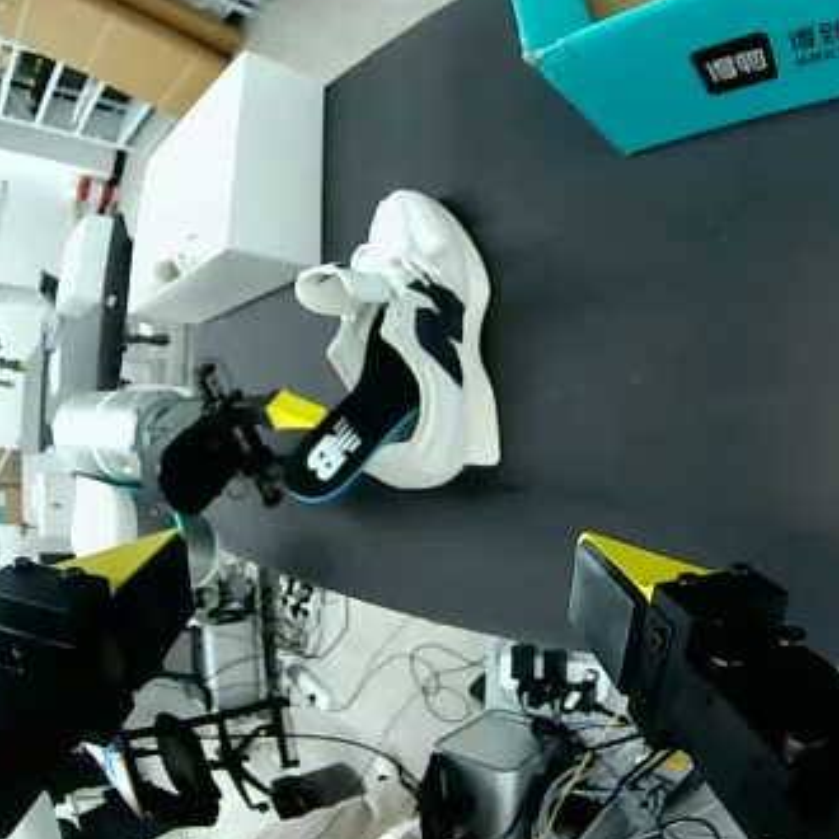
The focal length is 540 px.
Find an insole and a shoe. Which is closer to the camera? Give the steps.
Insole: pixel (372, 415), depth ≈ 41.0 cm
Shoe: pixel (418, 280), depth ≈ 46.0 cm
Comparison: 41.0 < 46.0
Answer: insole
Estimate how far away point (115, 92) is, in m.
4.485
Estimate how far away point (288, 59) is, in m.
2.528
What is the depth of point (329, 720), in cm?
168.2
